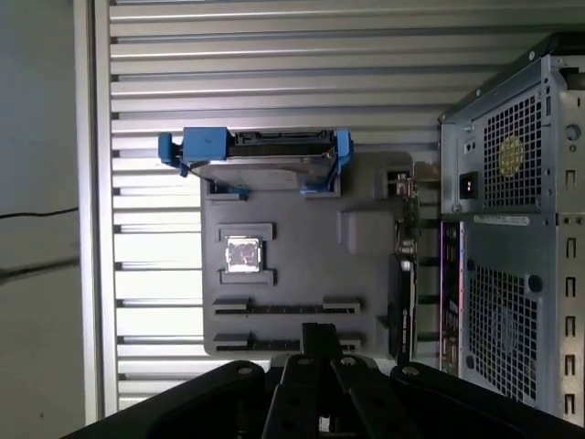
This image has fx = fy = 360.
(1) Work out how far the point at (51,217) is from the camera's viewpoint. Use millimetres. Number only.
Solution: 1215
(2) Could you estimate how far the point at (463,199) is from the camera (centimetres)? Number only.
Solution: 34.3
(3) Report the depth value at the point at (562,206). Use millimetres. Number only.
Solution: 200
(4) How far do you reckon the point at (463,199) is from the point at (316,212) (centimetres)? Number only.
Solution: 14.2
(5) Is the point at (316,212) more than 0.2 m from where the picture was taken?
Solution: Yes.
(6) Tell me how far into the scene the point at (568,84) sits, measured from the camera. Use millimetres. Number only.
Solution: 201
